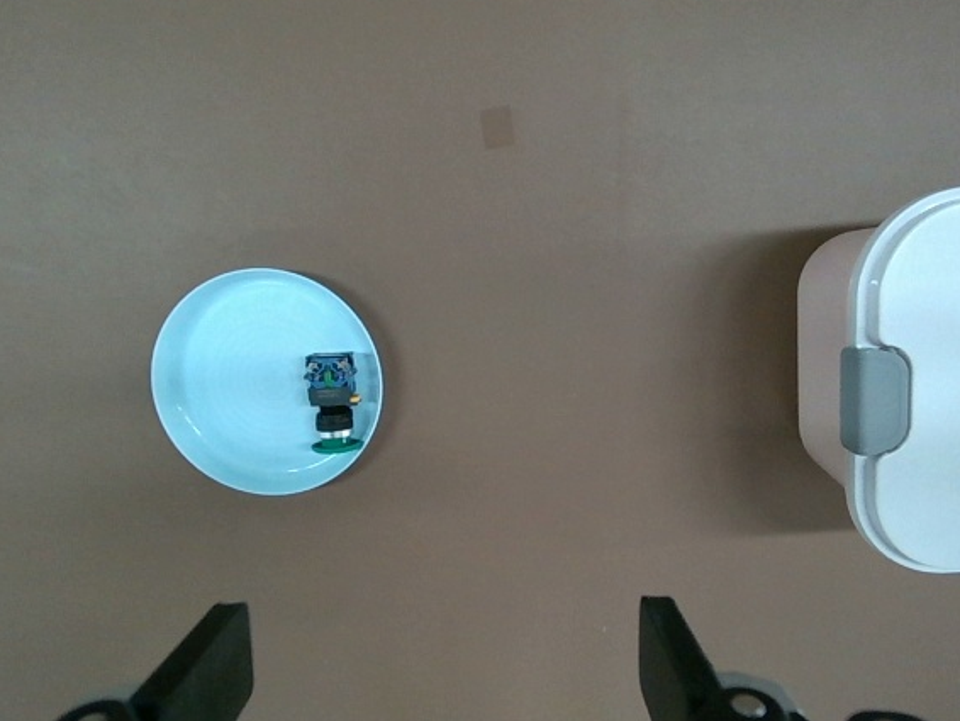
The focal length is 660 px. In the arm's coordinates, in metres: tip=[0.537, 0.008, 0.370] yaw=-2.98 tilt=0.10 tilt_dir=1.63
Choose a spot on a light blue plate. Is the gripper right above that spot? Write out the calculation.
Light blue plate: at (234, 345)
Spot straight below the gripper: (482, 351)
Offset right in the picture ≈ -0.201 m
Offset up in the picture ≈ 0.010 m
Picture right, in the arm's axes = (cos(yaw), sin(yaw)) = (cos(-2.98), sin(-2.98)) = (-0.987, -0.161)
Picture up, in the arm's axes = (-sin(yaw), cos(yaw)) = (0.161, -0.987)
Move = offset right · picture right + offset up · picture up = -0.201 · (-0.987, -0.161) + 0.010 · (0.161, -0.987) = (0.200, 0.022) m
Target = tip + move = (0.537, 0.008) + (0.200, 0.022) = (0.737, 0.030) m
Length of the move = √(0.200² + 0.022²) = 0.201 m
Lined up (within 0.02 m)? 0.201 ≥ 0.02, so no
